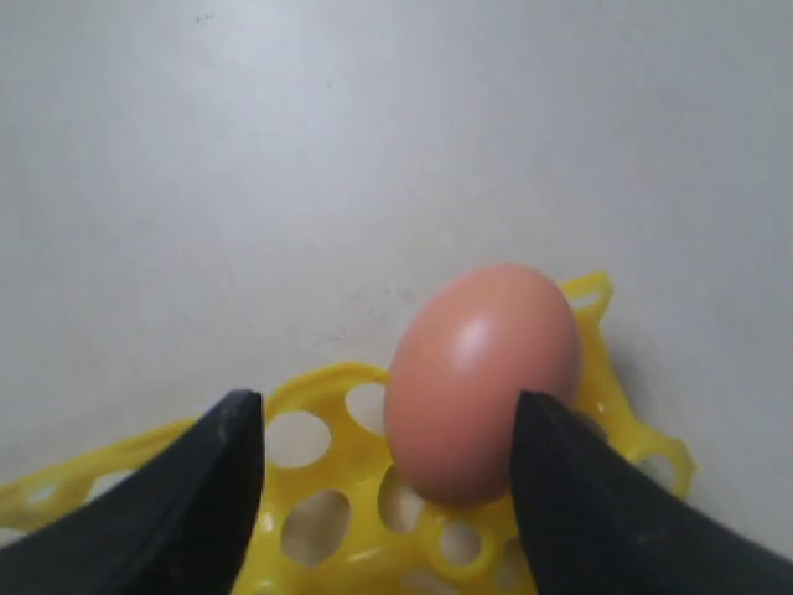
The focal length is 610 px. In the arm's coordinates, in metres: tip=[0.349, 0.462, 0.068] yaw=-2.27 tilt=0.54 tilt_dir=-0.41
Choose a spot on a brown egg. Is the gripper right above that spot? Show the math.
Brown egg: pixel (493, 337)
Spot straight below the gripper: (401, 428)
Gap right in the picture ~ 0.020 m
Gap up in the picture ~ 0.020 m
Picture right, in the arm's axes = (cos(yaw), sin(yaw)) = (cos(-2.27), sin(-2.27)) = (-0.644, -0.765)
Picture up, in the arm's axes = (-sin(yaw), cos(yaw)) = (0.765, -0.644)
Move = gap right * picture right + gap up * picture up = 0.020 * (-0.644, -0.765) + 0.020 * (0.765, -0.644) = (0.002, -0.028) m
New position = tip + move = (0.349, 0.462) + (0.002, -0.028) = (0.351, 0.434) m
Length of the move = sqrt(0.002**2 + (-0.028)**2) = 0.028 m
Lined up (within 0.02 m)? 0.028 >= 0.02, so no
